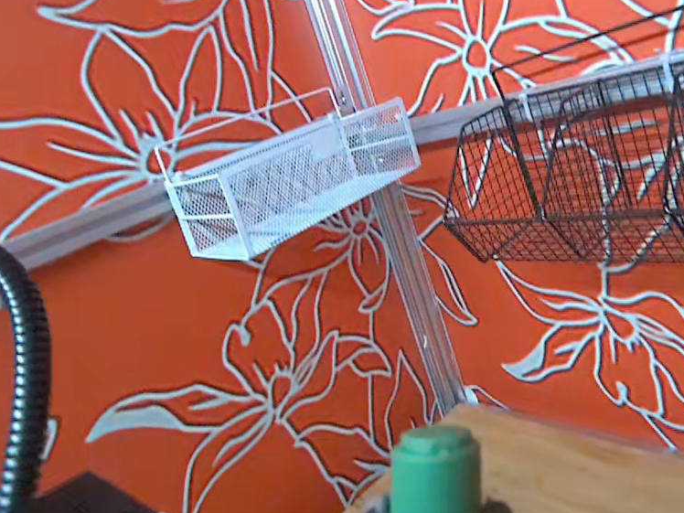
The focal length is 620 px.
| lens-to-surface at [282, 381] distance | 82.4 cm |
| range the surface at [282, 381] to the surface at [373, 283] | 18.1 cm |
| depth reading for the surface at [635, 149] | 56.8 cm |
